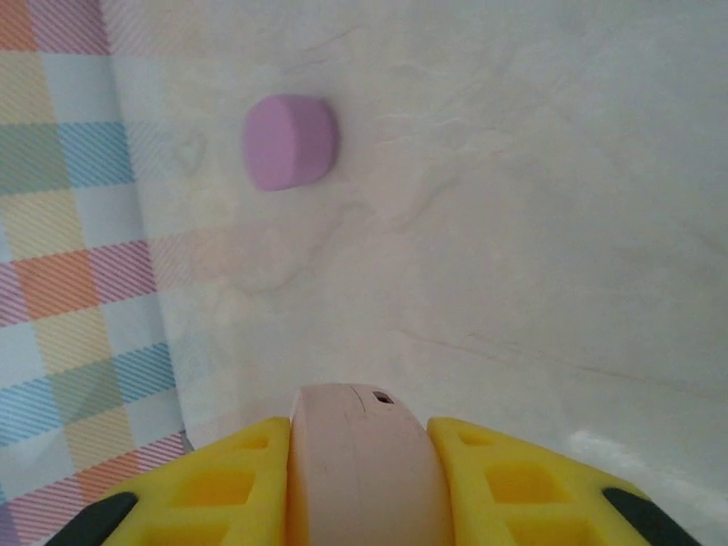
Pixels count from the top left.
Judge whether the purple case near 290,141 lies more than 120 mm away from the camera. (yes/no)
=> Yes.
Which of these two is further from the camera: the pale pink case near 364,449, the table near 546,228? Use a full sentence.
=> From the camera's viewpoint, the farther of the pale pink case near 364,449 and the table near 546,228 is the table.
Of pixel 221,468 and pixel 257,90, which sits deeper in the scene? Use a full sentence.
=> Of pixel 221,468 and pixel 257,90, the one farther from the camera is pixel 257,90.
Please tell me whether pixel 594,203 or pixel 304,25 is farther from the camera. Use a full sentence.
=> Between pixel 304,25 and pixel 594,203, the one that lies farther from the camera is pixel 304,25.
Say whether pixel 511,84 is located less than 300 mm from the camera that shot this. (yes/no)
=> Yes.
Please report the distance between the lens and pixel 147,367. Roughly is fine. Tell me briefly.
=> The z-distance from the camera to pixel 147,367 is 735 mm.
